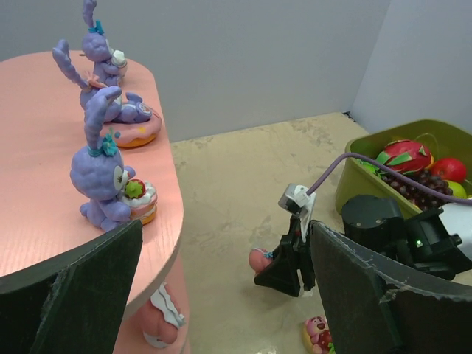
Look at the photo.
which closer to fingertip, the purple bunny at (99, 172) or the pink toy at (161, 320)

the purple bunny

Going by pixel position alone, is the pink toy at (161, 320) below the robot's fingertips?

yes

